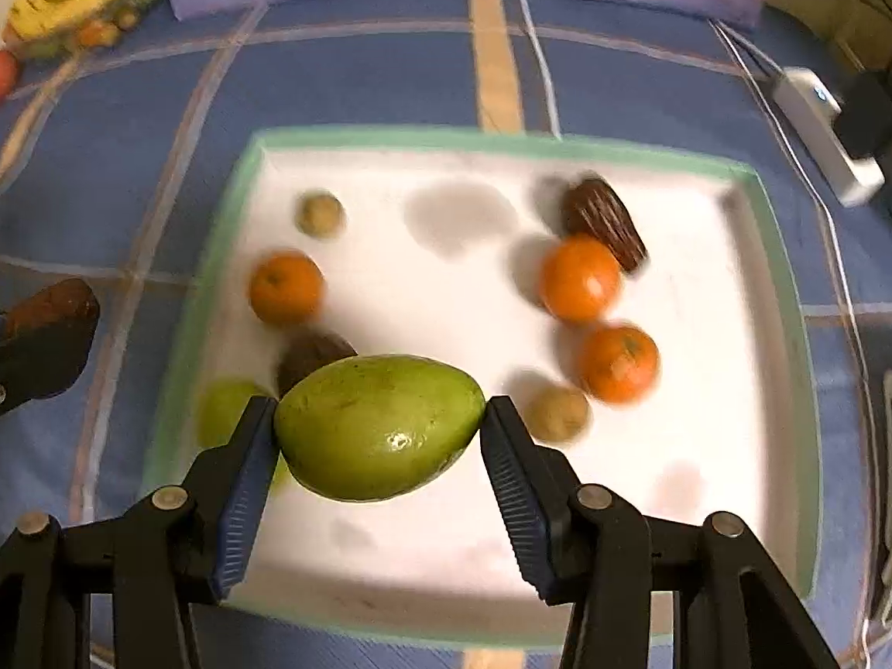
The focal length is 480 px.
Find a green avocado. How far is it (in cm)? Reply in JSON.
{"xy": [380, 425], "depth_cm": 10.1}
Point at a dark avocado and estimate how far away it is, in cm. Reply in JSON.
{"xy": [601, 222], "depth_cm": 20.2}
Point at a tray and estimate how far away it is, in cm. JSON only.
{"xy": [773, 249], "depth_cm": 18.4}
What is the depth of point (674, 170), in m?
0.218
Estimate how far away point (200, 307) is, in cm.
21.0
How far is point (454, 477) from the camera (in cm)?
18.3
